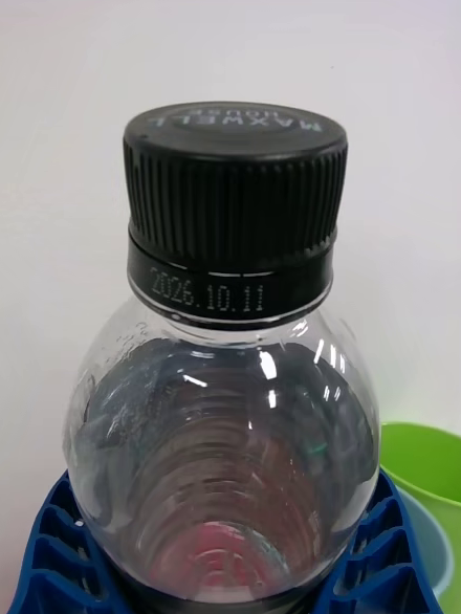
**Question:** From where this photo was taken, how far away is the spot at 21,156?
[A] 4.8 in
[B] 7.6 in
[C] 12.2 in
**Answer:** C

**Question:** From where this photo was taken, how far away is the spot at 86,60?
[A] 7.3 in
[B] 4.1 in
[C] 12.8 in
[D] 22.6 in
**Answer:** C

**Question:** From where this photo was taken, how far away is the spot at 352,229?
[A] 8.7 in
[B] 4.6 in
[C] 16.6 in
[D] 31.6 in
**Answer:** C

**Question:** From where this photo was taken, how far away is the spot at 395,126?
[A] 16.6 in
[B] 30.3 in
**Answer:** A

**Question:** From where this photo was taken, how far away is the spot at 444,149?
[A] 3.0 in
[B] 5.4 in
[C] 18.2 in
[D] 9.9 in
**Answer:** C

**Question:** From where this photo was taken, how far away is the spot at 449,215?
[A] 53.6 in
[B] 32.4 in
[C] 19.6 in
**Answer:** C

